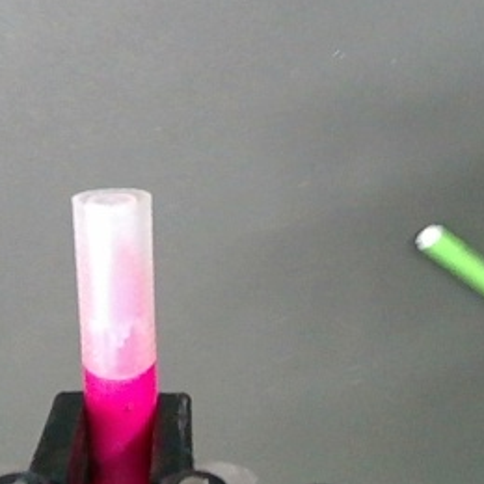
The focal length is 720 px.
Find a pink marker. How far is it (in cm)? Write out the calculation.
Location: (112, 218)
Edges: (88, 413), (153, 409)
Apparent size = √((153 − 88)² + (413 − 409)²) = 65 px
Real size ≈ 1.3 cm
Depth = focal length × real size ÷ apparent size = 720 × 1.3 ÷ 65 = 14.4 cm
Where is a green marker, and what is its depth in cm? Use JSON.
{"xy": [438, 242], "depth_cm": 44.4}
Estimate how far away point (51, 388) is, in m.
0.50
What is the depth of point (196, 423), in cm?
50.0
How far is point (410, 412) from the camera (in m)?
0.49
